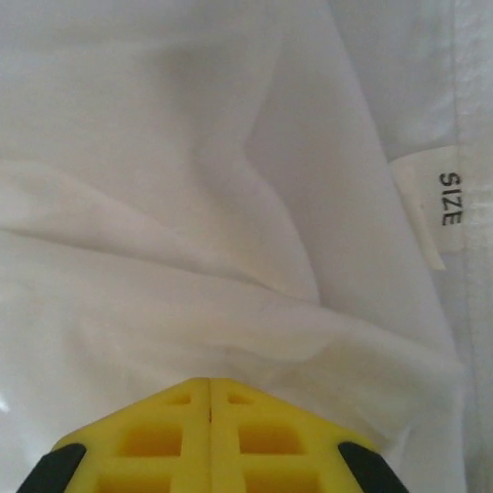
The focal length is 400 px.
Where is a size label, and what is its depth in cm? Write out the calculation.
Position in the image: (428, 179)
Opposite edges: (422, 152), (447, 251)
Span in the image = √((447 - 422)² + (251 - 152)²) = 102 px
Physical span ≈ 2.4 cm
Depth = focal length × physical span / span in the image = 400 × 2.4 / 102 = 9.4 cm
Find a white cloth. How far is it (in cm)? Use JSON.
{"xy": [139, 197], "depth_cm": 10.8}
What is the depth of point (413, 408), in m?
0.10
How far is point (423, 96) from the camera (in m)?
0.08
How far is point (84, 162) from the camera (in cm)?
10.9
